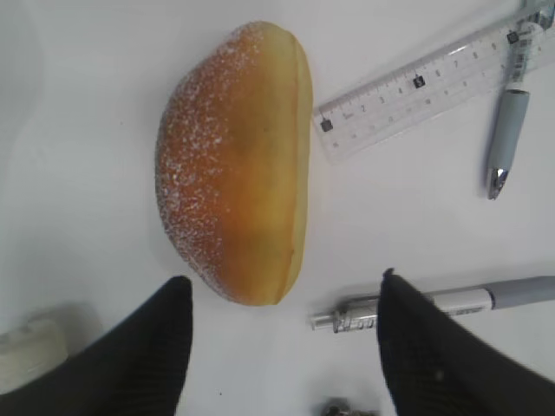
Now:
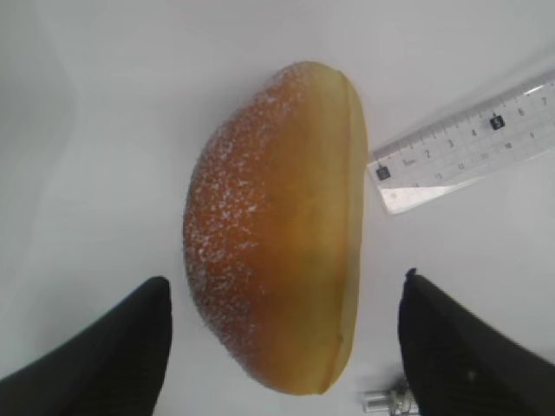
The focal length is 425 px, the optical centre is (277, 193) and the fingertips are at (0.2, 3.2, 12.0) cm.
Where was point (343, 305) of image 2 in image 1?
[294, 222]
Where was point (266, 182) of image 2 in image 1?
[229, 119]
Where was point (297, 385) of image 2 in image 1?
[257, 293]
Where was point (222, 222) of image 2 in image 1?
[192, 152]
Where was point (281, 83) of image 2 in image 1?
[239, 37]
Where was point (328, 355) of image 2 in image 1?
[282, 267]
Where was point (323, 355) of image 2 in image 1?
[278, 267]
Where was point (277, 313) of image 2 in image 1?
[240, 228]
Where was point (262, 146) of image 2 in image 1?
[225, 89]
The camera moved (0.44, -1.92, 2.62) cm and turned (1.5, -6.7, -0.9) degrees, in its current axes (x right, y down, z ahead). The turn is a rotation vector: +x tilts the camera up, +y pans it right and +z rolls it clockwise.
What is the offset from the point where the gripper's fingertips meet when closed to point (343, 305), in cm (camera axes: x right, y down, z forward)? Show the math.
In image 1: (294, 222)
Lens distortion: small
Without the rotation = (294, 222) rotated by (-1.5, 6.7, 0.9) degrees = (344, 234)
Parallax in y = 234 - 305 = -71 px
Pixels from centre = 234 - 193 = 41 px
Depth = (focal length × move down - pixels from centre × move ahead) / parallax = (425 × (-1.92) - 41 × 2.62) / (-71) = (-816 - 107.42) / (-71) = -923.42 / (-71) = 13.0 cm
Right of the camera = (x - centre x) × depth / focal length = (343 - 277) × 13.0 / 425 = 2.0 cm
Down from the camera = (y - centre y) × depth / focal length = (305 - 193) × 13.0 / 425 = 3.4 cm
From the fingertips = (right, down, depth) - fingertips = (2.0, 3.4, 13.0) - (0.2, 3.2, 12.0) = (1.8, 0.2, 1.0) cm
Between the fingers? maybe
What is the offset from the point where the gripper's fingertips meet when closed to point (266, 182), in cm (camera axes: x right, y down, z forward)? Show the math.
In image 1: (229, 119)
Lens distortion: small
Without the rotation = (229, 119) rotated by (-1.5, 6.7, 0.9) degrees = (280, 130)
Parallax in y = 130 - 182 = -52 px
Pixels from centre = 130 - 193 = -63 px
Depth = (focal length × move down - pixels from centre × move ahead) / parallax = (425 × (-1.92) - (-63) × 2.62) / (-52) = (-816 - (-165.06)) / (-52) = -650.94 / (-52) = 12.5 cm
Right of the camera = (x - centre x) × depth / focal length = (266 - 277) × 12.5 / 425 = -0.3 cm
Down from the camera = (y - centre y) × depth / focal length = (182 - 193) × 12.5 / 425 = -0.3 cm
From the fingertips = (right, down, depth) - fingertips = (-0.3, -0.3, 12.5) - (0.2, 3.2, 12.0) = (-0.5, -3.5, 0.5) cm
Between the fingers? no
